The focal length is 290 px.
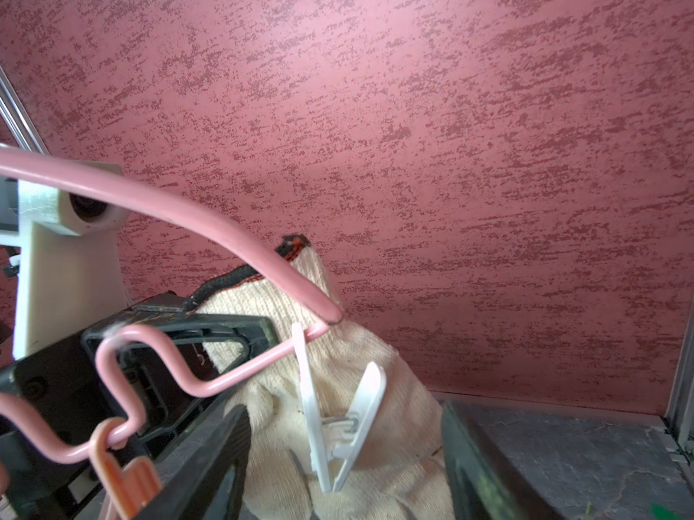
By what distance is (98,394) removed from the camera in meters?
0.128

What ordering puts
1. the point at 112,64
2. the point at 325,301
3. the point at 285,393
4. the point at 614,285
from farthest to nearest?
1. the point at 112,64
2. the point at 614,285
3. the point at 285,393
4. the point at 325,301

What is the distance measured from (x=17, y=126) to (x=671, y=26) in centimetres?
113.2

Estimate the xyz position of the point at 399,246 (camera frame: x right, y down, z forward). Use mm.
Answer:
(87, -22, 484)

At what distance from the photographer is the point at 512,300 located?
1.528 ft

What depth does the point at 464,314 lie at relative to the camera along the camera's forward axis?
1.647 feet

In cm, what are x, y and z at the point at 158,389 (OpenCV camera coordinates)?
(-8.8, 5.6, 13.5)

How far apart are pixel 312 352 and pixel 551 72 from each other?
40.4 cm

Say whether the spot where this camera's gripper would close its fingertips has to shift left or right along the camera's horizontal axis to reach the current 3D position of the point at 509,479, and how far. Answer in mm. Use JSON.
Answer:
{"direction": "right", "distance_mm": 36}

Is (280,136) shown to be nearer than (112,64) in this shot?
Yes

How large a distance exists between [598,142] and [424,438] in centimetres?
39.3

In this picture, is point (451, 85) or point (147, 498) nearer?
point (147, 498)

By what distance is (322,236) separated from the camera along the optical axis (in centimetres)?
52.5

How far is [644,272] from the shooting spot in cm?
39.6

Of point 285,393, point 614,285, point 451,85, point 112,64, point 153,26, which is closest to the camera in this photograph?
point 285,393

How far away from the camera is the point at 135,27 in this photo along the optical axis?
0.465 metres

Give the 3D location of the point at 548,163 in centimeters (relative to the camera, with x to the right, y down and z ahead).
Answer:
(25.9, -11.6, 37.5)

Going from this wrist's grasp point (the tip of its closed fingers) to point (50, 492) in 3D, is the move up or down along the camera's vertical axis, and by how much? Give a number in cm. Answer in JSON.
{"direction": "down", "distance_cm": 3.4}

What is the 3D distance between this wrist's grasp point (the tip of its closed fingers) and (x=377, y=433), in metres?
0.060

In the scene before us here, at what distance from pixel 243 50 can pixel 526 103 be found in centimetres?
39.5

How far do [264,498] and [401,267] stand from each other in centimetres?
38.5

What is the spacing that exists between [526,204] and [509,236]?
47 mm

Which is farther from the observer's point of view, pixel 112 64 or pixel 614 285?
pixel 112 64

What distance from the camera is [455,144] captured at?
0.396 metres

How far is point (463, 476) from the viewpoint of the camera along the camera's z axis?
82 millimetres

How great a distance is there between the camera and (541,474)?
0.428 meters

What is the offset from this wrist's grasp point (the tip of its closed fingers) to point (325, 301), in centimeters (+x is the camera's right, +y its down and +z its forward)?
(-0.7, -3.6, 0.3)
